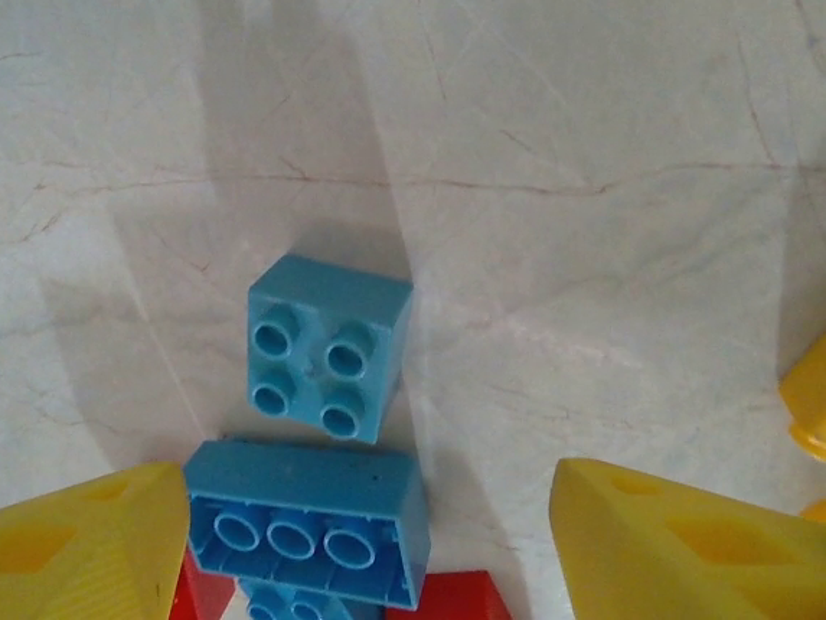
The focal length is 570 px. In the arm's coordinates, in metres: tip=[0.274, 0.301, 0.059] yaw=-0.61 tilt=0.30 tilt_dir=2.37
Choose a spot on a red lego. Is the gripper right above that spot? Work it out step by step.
Red lego: pixel (453, 594)
Spot straight below the gripper: (422, 350)
Offset right in the picture ≈ 0.011 m
Offset up in the picture ≈ -0.079 m
Picture right, in the arm's axes = (cos(yaw), sin(yaw)) = (cos(-0.61), sin(-0.61)) = (0.820, -0.573)
Picture up, in the arm's axes = (-sin(yaw), cos(yaw)) = (0.573, 0.820)
Move = offset right × picture right + offset up × picture up = 0.011 × (0.820, -0.573) + (-0.079) × (0.573, 0.820) = (-0.036, -0.071) m
Goal = tip + move = (0.274, 0.301) + (-0.036, -0.071) = (0.238, 0.230) m
Distance to move = √((-0.036)² + (-0.071)²) = 0.080 m
Lined up (within 0.02 m)? 0.080 ≥ 0.02, so no
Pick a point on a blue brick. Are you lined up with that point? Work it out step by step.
Blue brick: pixel (327, 323)
Spot straight below the gripper: (422, 350)
Offset right in the picture ≈ -0.016 m
Offset up in the picture ≈ 0.014 m
Picture right, in the arm's axes = (cos(yaw), sin(yaw)) = (cos(-0.61), sin(-0.61)) = (0.820, -0.573)
Picture up, in the arm's axes = (-sin(yaw), cos(yaw)) = (0.573, 0.820)
Move = offset right × picture right + offset up × picture up = -0.016 × (0.820, -0.573) + 0.014 × (0.573, 0.820) = (-0.005, 0.021) m
Goal = tip + move = (0.274, 0.301) + (-0.005, 0.021) = (0.269, 0.322) m
Distance to move = √((-0.005)² + 0.021²) = 0.022 m
Lined up (within 0.02 m)? 0.022 ≥ 0.02, so no
